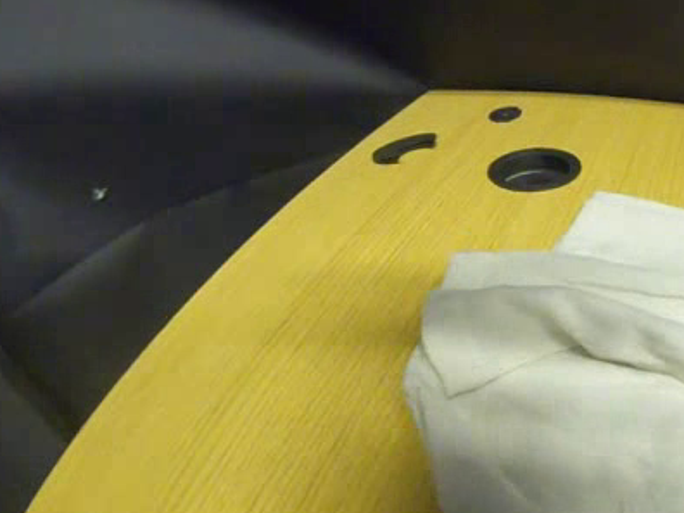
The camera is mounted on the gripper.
Quick one: depth of the spot at (636, 403)?
Its depth is about 14.8 centimeters.
How far is the wooden table at (227, 486) from where the picture was taken?
19.1 centimeters, roughly.
Distance to the spot at (329, 120) exceeds distance to the spot at (601, 405) by how much?
About 35.8 centimeters.
Which of the two, the spot at (304, 398) or the spot at (170, 95), is further from the camera?
the spot at (170, 95)
The spot at (567, 215) or the spot at (204, 474): which one is farther away from the camera?
The spot at (567, 215) lies farther out.
Give the 3D distance separating the spot at (329, 120) and the spot at (636, 403).
My estimate is 42.6 centimeters.
What distance separates the spot at (601, 405) from the wooden table at (227, 486)?
Best guess: 14.1 centimeters.
